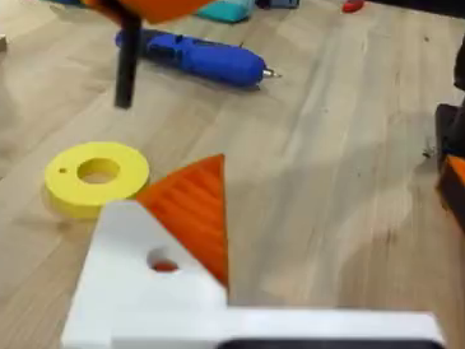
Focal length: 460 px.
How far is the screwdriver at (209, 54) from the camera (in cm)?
57.5
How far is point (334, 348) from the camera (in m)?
0.097
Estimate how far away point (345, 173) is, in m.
0.466
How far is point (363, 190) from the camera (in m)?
0.446
